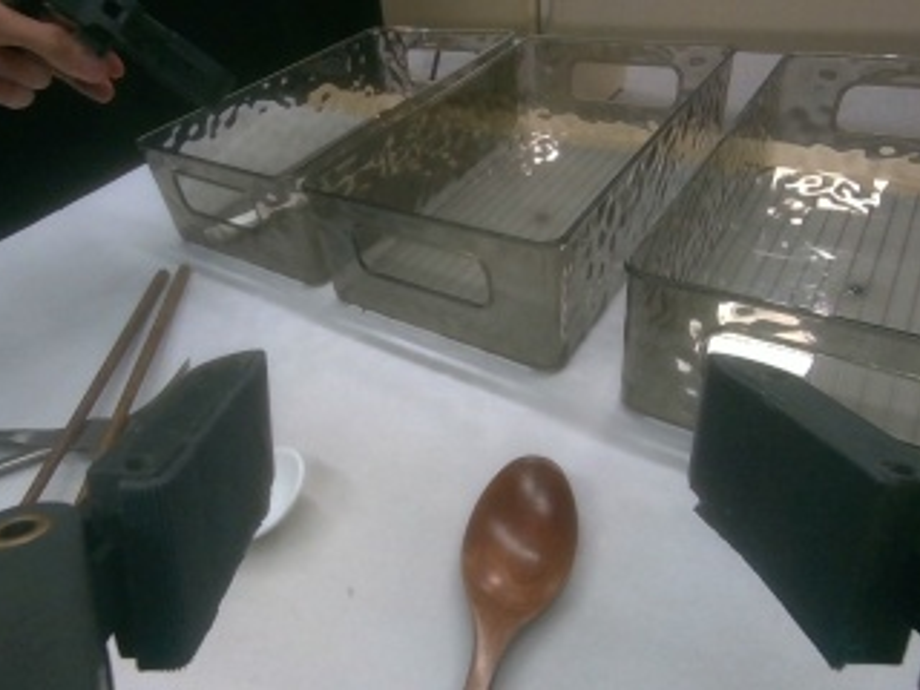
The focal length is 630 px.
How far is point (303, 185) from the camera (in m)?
0.332
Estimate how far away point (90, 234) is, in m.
0.497
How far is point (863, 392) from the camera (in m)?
0.268
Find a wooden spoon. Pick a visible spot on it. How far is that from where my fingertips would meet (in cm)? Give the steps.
Where the fingertips would meet: at (473, 394), depth: about 11.2 cm
Wooden spoon: at (516, 553), depth: about 22.4 cm
Ahead = object depth - fingertip depth = 22.4 - 11.2 = 11.2 cm
Right of the fingertips: about 2.4 cm
Down from the fingertips: about 6.5 cm
Straight-line distance = sqrt(ahead^2 + right^2 + down^2) = sqrt(11.2^2 + 2.4^2 + 6.5^2) = 13.2 cm
